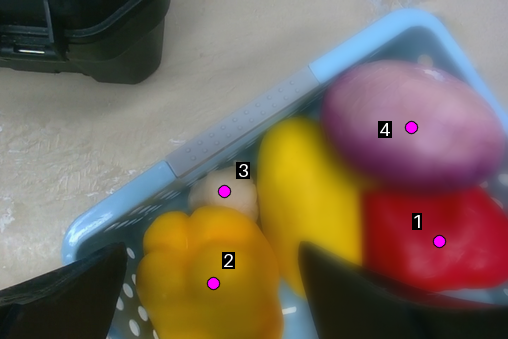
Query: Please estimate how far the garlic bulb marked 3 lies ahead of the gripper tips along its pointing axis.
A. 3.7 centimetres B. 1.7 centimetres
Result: A
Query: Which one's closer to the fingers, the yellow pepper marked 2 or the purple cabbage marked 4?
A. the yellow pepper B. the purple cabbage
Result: A
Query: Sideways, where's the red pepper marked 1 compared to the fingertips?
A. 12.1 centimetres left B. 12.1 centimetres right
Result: B
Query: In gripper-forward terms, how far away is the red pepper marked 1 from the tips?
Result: 0.8 centimetres
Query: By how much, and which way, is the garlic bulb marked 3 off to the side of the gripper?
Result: 0.8 centimetres right
